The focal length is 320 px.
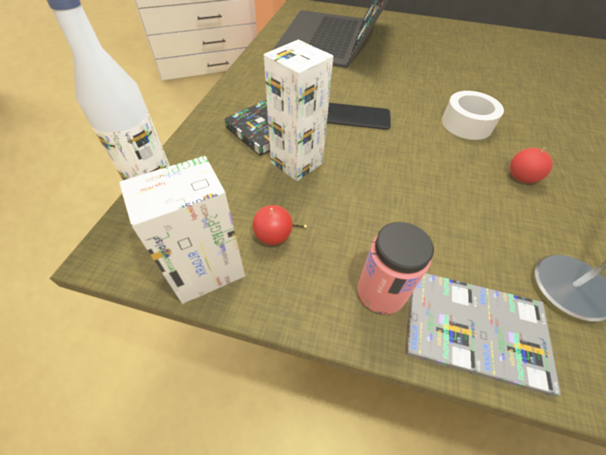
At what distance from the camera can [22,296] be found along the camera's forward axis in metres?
1.19

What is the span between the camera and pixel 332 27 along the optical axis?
0.98 m

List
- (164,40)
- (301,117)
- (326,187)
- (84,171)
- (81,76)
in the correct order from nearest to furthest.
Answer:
(81,76) → (301,117) → (326,187) → (84,171) → (164,40)

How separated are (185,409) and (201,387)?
72 mm

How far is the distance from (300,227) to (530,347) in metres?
0.35

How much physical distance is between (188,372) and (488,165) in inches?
40.67

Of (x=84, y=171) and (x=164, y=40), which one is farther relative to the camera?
(x=164, y=40)

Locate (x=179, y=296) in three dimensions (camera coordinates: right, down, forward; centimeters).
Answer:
(-16.3, 9.2, 42.5)

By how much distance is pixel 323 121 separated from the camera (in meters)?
0.54

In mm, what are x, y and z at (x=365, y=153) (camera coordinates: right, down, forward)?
(126, -149, 646)

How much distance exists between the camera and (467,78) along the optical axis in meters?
0.84

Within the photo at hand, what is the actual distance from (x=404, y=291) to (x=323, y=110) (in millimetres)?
315

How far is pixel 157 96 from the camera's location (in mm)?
2010

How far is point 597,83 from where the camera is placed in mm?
842

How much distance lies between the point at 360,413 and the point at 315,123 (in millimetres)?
887

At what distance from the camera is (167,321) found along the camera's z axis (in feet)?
3.75

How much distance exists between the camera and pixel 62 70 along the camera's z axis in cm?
217.3

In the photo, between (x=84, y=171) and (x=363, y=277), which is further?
(x=84, y=171)

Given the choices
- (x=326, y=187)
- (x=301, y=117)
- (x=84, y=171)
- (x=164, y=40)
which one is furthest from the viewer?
(x=164, y=40)

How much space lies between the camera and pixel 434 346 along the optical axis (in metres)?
0.40

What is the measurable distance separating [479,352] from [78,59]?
0.60 m

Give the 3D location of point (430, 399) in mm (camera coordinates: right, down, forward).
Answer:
(404, 543, 1016)

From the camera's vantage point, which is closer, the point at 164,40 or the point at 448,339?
the point at 448,339
